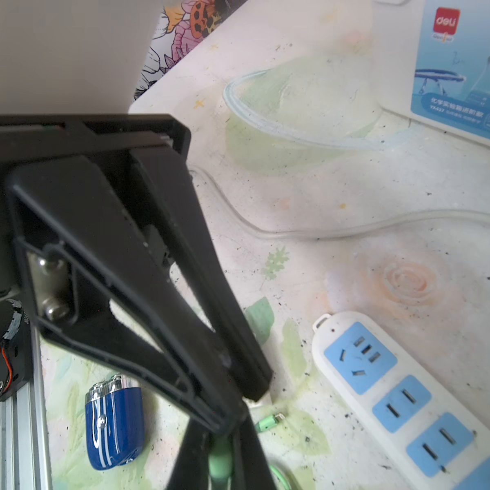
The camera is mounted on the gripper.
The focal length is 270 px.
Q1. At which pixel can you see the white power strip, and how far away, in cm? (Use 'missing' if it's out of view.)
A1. [409, 403], 17.1 centimetres

